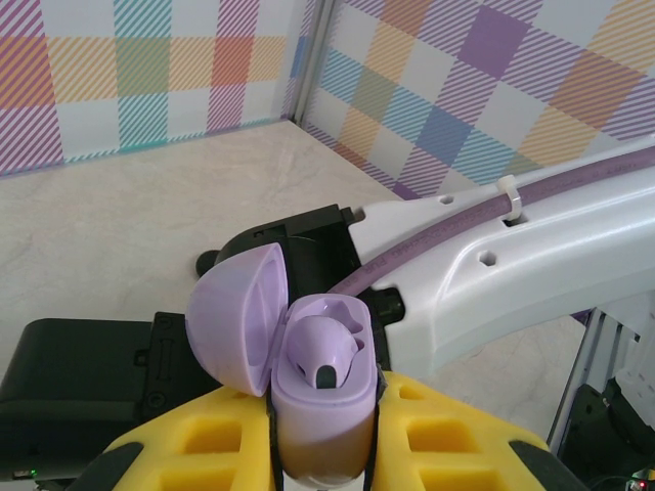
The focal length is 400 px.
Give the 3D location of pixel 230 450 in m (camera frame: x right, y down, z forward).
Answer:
(-0.016, 0.036, 0.071)

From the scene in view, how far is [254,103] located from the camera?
0.848 meters

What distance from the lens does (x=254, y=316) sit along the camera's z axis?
0.080 metres

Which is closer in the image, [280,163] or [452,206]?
[452,206]

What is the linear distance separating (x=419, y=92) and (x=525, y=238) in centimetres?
71.4

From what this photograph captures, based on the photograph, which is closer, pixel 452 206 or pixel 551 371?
pixel 452 206

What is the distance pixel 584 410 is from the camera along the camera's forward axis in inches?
20.17

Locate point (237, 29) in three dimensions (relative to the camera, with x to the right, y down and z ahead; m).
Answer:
(-0.148, -0.386, 0.706)

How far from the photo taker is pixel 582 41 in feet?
1.949

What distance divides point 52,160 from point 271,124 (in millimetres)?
441

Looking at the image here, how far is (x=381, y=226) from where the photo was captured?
0.511 feet

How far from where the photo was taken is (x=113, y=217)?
1.747ft

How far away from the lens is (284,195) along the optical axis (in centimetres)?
68.4

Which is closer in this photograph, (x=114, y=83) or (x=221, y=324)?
(x=221, y=324)

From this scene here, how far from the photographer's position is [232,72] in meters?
0.754

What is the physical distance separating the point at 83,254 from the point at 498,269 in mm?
483

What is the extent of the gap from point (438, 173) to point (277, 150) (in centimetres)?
32.5

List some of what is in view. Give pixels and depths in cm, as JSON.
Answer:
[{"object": "lavender case", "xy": [319, 431], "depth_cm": 7.2}, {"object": "lid", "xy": [237, 318], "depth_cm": 7.6}]
